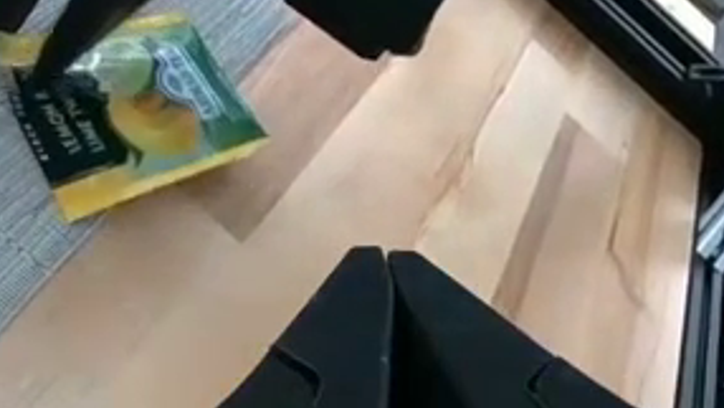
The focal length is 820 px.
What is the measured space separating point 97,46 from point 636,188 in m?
0.288

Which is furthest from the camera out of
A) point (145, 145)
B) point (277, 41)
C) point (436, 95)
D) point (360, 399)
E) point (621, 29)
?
point (621, 29)

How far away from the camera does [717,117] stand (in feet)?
1.618

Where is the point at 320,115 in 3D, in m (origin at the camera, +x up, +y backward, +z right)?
(0.035, -0.321, -0.017)

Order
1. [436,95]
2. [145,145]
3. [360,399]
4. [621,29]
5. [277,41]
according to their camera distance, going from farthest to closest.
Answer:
[621,29]
[436,95]
[277,41]
[145,145]
[360,399]

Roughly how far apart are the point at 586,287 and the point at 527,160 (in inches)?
2.56

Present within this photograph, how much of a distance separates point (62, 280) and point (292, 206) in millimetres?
89

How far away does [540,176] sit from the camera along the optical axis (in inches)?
15.28

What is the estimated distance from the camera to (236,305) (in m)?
0.251

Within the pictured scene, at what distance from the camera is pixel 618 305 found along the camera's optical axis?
0.369 metres

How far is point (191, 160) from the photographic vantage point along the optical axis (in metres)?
0.266

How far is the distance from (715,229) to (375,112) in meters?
0.203

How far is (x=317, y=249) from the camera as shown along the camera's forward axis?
0.283 meters

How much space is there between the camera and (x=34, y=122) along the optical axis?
0.791 ft

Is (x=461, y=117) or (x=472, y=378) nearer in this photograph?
(x=472, y=378)

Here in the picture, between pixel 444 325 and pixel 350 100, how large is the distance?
260mm

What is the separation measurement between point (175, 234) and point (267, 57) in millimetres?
98

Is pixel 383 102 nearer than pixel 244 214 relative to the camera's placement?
No

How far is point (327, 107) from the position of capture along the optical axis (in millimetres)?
325

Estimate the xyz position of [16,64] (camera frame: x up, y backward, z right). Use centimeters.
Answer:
(4.3, -24.8, -10.8)

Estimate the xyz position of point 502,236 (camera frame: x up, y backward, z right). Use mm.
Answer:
(-13, -347, 58)

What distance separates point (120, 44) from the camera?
0.275 metres

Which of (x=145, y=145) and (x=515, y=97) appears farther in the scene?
(x=515, y=97)
